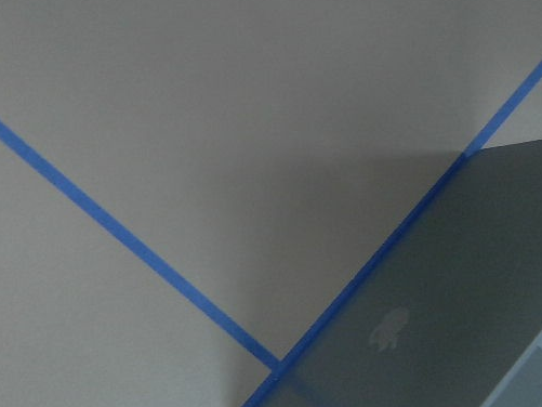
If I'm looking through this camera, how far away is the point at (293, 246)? 15.4 inches or so.
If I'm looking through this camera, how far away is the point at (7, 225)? 14.1 inches or so.
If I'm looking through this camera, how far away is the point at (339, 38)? 15.2 inches or so.
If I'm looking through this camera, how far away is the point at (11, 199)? 14.1 inches or so.
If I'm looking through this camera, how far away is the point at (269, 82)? 14.9 inches or so.
